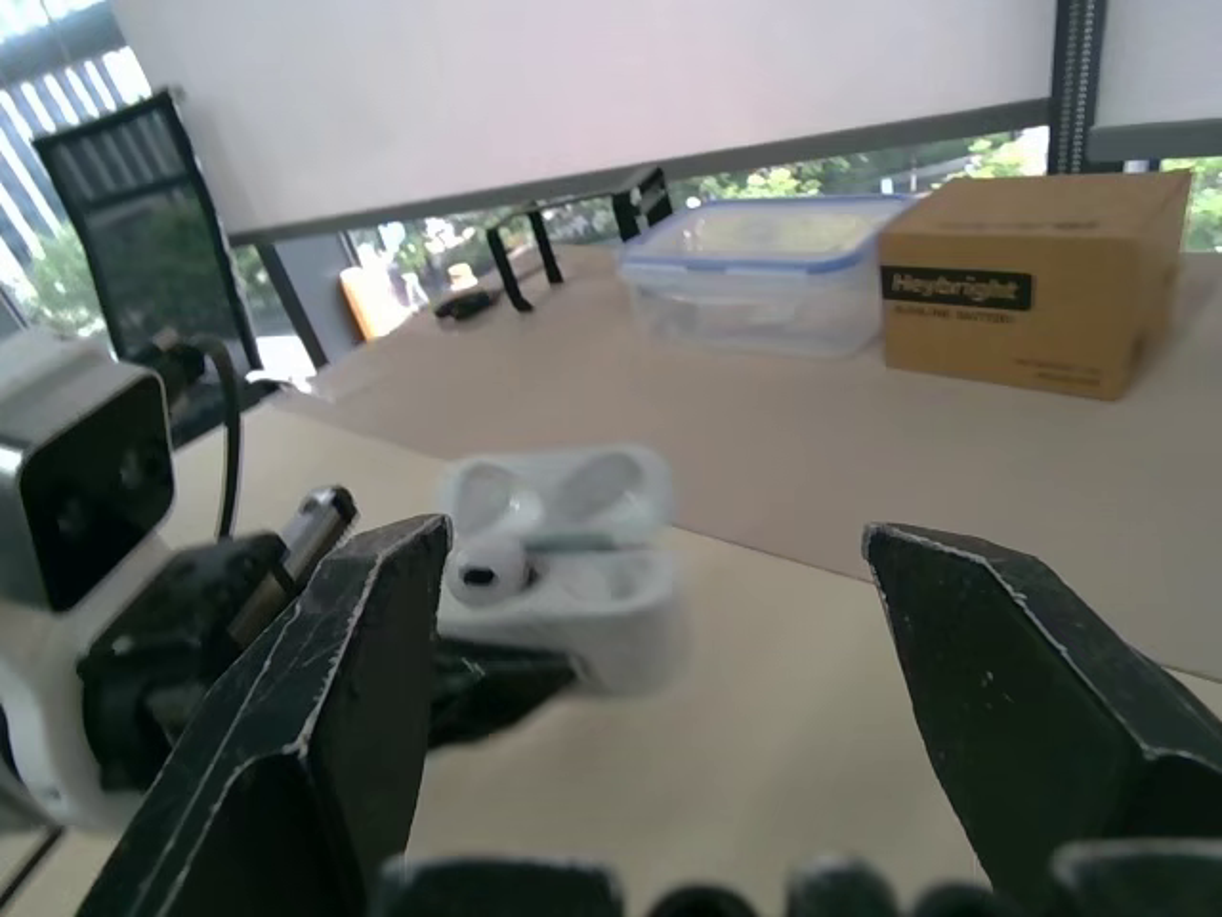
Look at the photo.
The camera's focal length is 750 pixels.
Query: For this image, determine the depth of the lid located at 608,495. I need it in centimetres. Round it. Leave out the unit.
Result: 17
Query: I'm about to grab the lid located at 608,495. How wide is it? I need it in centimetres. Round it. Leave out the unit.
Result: 2
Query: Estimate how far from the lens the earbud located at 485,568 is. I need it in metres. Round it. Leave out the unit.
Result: 0.16
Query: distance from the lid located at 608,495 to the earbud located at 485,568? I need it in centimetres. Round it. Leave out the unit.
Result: 3
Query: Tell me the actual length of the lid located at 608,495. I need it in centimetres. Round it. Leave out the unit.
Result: 5
